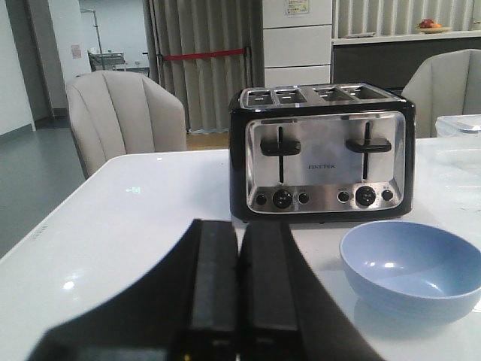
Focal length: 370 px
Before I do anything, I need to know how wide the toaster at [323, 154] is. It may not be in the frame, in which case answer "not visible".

9.9 in

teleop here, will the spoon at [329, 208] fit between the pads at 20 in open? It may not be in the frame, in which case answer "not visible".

not visible

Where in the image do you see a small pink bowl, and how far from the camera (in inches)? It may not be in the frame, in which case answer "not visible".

not visible

